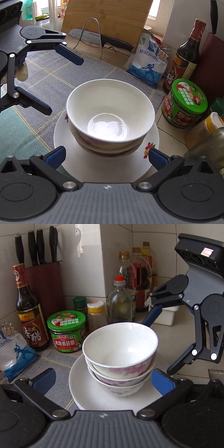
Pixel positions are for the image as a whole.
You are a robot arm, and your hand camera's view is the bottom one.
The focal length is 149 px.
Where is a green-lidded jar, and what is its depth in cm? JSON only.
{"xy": [66, 331], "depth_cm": 34.8}
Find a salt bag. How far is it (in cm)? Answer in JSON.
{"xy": [5, 352], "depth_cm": 29.7}
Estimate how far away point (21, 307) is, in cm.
32.8
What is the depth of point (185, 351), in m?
0.165
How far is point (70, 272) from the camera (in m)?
0.425
